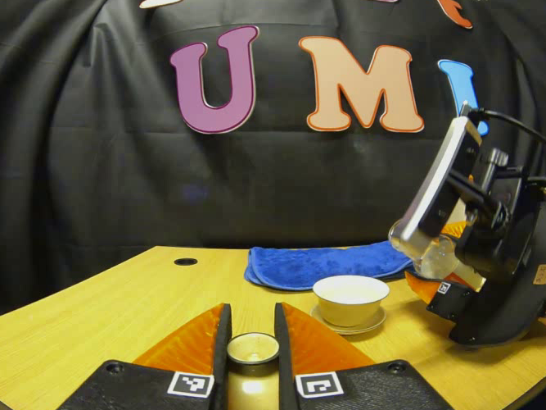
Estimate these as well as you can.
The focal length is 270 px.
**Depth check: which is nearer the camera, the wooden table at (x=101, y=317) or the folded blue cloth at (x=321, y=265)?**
the wooden table

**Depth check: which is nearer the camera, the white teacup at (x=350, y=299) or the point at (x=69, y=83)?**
the white teacup at (x=350, y=299)

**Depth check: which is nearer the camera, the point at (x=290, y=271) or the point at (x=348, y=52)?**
the point at (x=290, y=271)

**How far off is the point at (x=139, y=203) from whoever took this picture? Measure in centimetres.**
approx. 63.6 cm

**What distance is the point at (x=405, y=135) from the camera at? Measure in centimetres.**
approx. 62.4 cm

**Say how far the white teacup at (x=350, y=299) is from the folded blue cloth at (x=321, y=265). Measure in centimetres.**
approx. 18.8 cm

